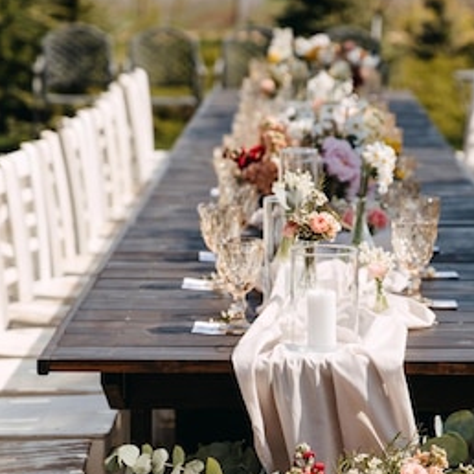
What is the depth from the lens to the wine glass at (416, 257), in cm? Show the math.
Edges: (415, 218), (415, 297)
Actual size parallel to the image plane ~ 19.2 cm
Apparent size = 297 - 218 = 79 px
Focal length ~ 1790 px
Depth = focal length * actual size / apparent size = 1790 * 19.2 / 79 = 435.0 cm
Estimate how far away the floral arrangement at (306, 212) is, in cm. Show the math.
Edges: (307, 173), (307, 243)
Actual size parallel to the image plane ~ 15.7 cm
Apparent size = 243 - 173 = 70 px
Depth = focal length * actual size / apparent size = 1790 * 15.7 / 70 = 401.5 cm
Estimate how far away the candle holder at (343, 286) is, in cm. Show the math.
Edges: (306, 242), (306, 349)
Actual size parallel to the image plane ~ 23.3 cm
Apparent size = 349 - 242 = 107 px
Depth = focal length * actual size / apparent size = 1790 * 23.3 / 107 = 389.8 cm
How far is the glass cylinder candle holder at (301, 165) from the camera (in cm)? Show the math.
Edges: (279, 167), (322, 167)
Actual size parallel to the image plane ~ 12.2 cm
Apparent size = 322 - 279 = 43 px
Depth = focal length * actual size / apparent size = 1790 * 12.2 / 43 = 507.9 cm
